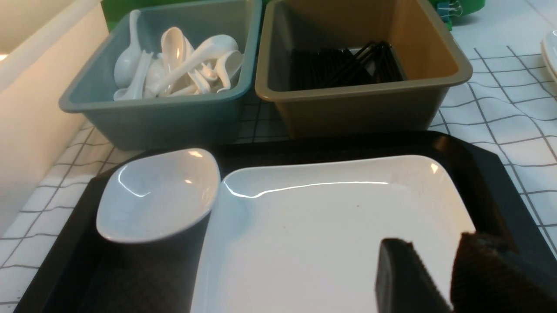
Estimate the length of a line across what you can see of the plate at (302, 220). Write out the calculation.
Physical span ≈ 25.4 cm
Opposite edges: (202, 248), (473, 226)
Span in pixels = √((473 − 202)² + (248 − 226)²) = 272 px
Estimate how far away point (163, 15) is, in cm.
68.5
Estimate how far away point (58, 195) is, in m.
0.486
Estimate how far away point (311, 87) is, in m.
0.601
